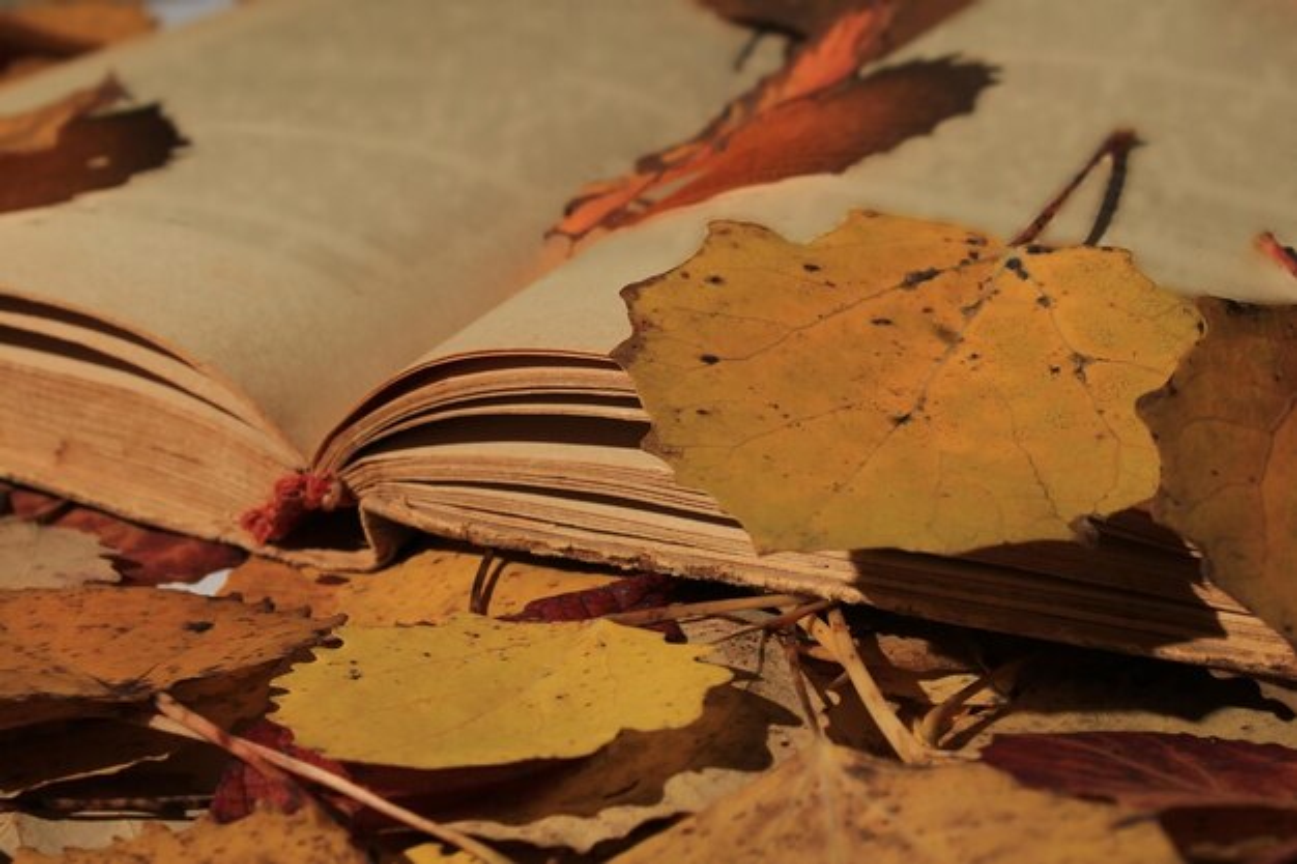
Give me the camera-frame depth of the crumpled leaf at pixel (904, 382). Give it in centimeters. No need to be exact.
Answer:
23 centimeters
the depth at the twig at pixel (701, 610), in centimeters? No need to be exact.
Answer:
25 centimeters
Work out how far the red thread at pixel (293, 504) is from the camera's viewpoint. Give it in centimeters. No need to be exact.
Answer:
28 centimeters
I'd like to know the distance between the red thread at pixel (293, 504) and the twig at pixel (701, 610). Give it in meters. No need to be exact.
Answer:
0.05 meters
